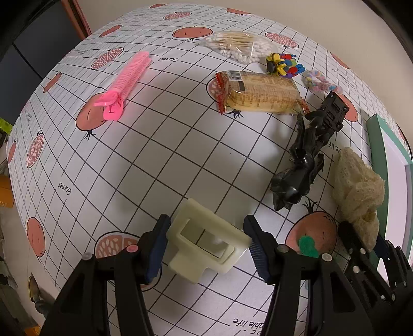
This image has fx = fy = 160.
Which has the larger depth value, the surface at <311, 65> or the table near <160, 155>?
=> the surface at <311, 65>
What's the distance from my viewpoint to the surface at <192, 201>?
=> approx. 9.9 cm
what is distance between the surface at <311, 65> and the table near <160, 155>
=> approx. 29.4 cm
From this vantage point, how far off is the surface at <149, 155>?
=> approx. 14.1 cm
